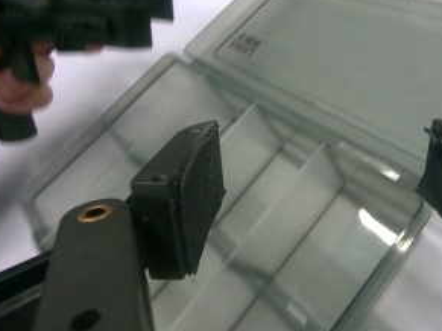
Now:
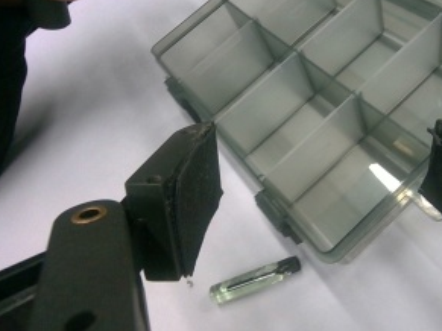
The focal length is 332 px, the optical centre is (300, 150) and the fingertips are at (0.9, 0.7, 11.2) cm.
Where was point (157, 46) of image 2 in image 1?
[26, 194]
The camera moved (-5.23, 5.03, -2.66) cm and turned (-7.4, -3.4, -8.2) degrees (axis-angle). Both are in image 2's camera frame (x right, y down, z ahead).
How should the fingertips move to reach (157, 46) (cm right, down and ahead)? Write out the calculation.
Same point in image 1: (26, 194)
Lens distortion: small
Corrected for the turn = (26, 194) rotated by (7.4, 3.4, 8.2) degrees = (58, 114)
Shift in x = 58 - 157 = -99 px
Pixels from centre = 58 - 300 = -242 px
Depth = (focal length * move right - pixels from centre * move ahead) / shift = (332 * (-5.23) - (-242) * (-2.66)) / (-99) = (-1736.36 - 643.72) / (-99) = -2380.08 / (-99) = 24.0 cm
Right of the camera = (x - centre x) * depth / focal length = (157 - 300) * 24.0 / 332 = -10.3 cm
Down from the camera = (y - centre y) * depth / focal length = (46 - 150) * 24.0 / 332 = -7.5 cm
From the fingertips = (right, down, depth) - fingertips = (-10.3, -7.5, 24.0) - (0.9, 0.7, 11.2) = (-11.2, -8.2, 12.8) cm
Would closing now pinch that exact spot? no
